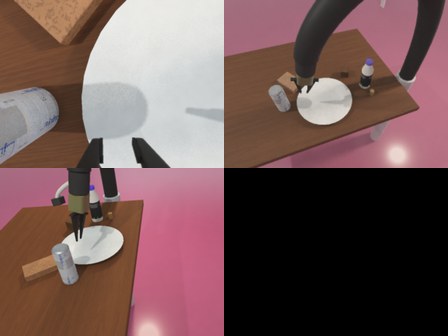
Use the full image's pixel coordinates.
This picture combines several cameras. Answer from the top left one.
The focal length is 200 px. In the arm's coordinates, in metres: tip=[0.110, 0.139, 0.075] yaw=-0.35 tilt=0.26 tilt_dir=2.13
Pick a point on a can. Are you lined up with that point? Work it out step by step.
Can: at (1, 128)
Spot straight below the gripper: (127, 111)
Gap right in the picture ~ -0.078 m
Gap up in the picture ~ 0.006 m, ignoring height (the point only appears below the landing spot because of the viewpoint)
Picture right, in the arm's axes = (cos(yaw), sin(yaw)) = (cos(-0.35), sin(-0.35)) = (0.939, -0.343)
Picture up, in the arm's axes = (-sin(yaw), cos(yaw)) = (0.343, 0.939)
Move = gap right * picture right + gap up * picture up = -0.078 * (0.939, -0.343) + 0.006 * (0.343, 0.939) = (-0.071, 0.032) m
New position = tip + move = (0.110, 0.139) + (-0.071, 0.032) = (0.039, 0.171) m
Length of the move = sqrt((-0.071)**2 + 0.032**2) = 0.078 m
Lined up (within 0.02 m)? 0.078 >= 0.02, so no
